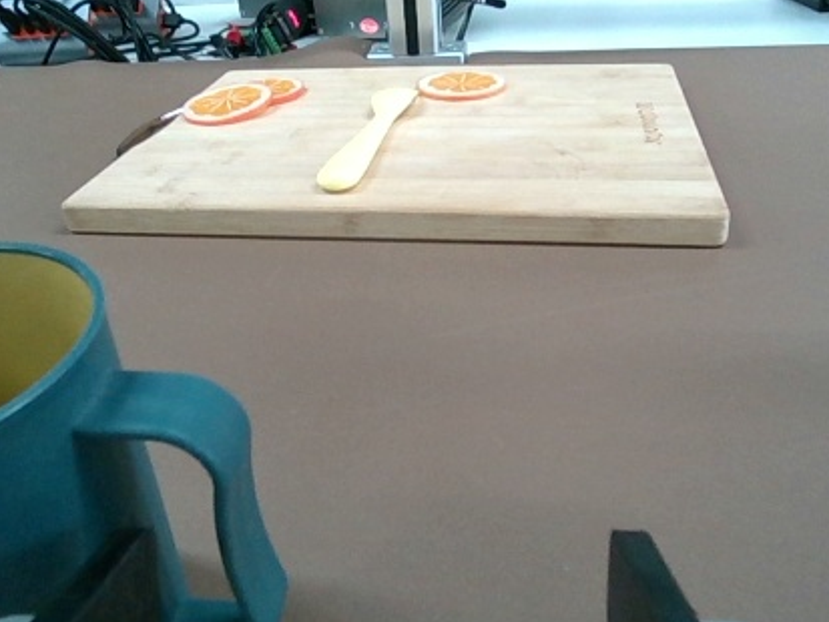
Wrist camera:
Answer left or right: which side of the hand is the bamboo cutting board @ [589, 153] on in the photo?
right
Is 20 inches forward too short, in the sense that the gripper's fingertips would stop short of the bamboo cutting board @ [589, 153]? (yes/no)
No
